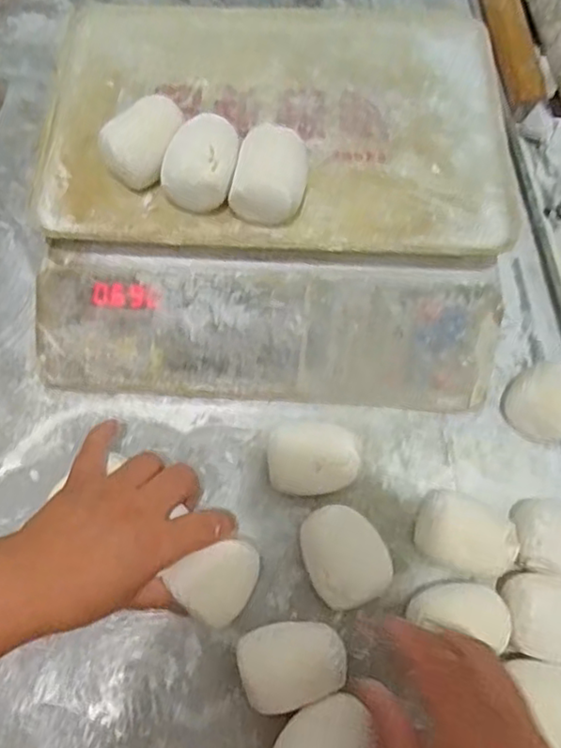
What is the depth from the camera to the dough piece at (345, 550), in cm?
41.8
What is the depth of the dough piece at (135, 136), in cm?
44.0
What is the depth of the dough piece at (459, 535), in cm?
42.3
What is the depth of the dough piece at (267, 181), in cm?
42.4
